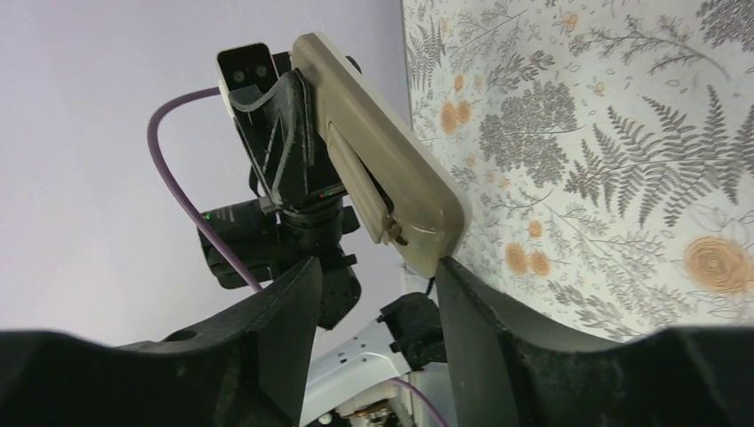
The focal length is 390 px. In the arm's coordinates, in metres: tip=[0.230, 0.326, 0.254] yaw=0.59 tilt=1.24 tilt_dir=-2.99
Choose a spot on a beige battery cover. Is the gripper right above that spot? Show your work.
Beige battery cover: at (372, 142)
Where the gripper would land: (412, 257)
Offset right in the image ≈ -0.024 m
Offset up in the image ≈ 0.041 m
Image right, in the arm's axes = (cos(yaw), sin(yaw)) = (cos(0.59), sin(0.59)) = (0.831, 0.556)
Image up, in the arm's axes = (-sin(yaw), cos(yaw)) = (-0.556, 0.831)
Move = offset right · image right + offset up · image up = -0.024 · (0.831, 0.556) + 0.041 · (-0.556, 0.831) = (-0.043, 0.021) m
New position = tip + move = (0.230, 0.326) + (-0.043, 0.021) = (0.187, 0.347) m
Distance to move = √((-0.043)² + 0.021²) = 0.048 m
Lined up (within 0.02 m)? 0.048 ≥ 0.02, so no
